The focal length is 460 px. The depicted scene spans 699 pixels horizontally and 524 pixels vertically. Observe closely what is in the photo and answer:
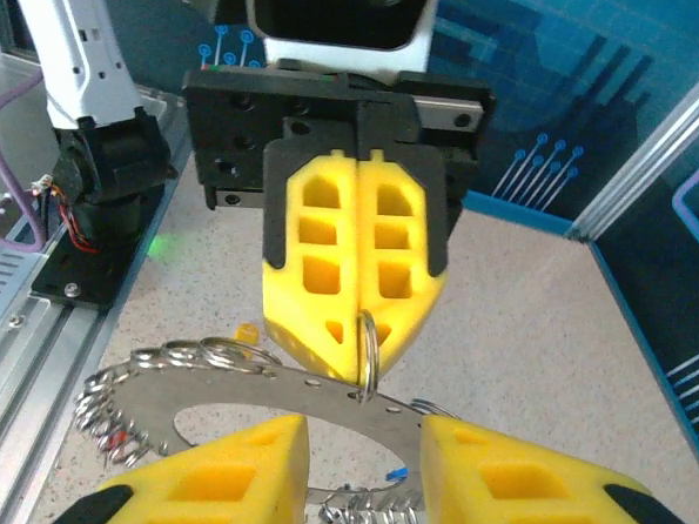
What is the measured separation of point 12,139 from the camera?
55.6 cm

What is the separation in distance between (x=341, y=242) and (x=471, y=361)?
47.5 cm

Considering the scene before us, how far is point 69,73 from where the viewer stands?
1.170 feet

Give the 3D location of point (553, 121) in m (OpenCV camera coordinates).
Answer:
(0.339, -0.233, 0.755)

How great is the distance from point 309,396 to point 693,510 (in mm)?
621

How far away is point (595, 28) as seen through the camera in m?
0.651

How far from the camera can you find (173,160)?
62.3 centimetres

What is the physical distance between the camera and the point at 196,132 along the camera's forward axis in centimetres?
14.4

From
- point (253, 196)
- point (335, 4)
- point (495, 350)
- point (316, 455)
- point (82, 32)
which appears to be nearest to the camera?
point (335, 4)

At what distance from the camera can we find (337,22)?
0.125m

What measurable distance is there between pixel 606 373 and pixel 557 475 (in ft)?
2.157

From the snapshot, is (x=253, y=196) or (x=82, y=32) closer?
(x=253, y=196)

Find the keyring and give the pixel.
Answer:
(251, 385)

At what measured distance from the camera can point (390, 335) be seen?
4.66 inches

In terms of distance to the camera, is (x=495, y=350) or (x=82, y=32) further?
(x=495, y=350)

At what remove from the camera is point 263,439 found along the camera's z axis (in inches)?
3.14

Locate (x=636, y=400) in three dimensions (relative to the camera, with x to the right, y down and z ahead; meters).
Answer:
(0.387, 0.186, 0.606)

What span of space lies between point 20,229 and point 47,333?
0.136m
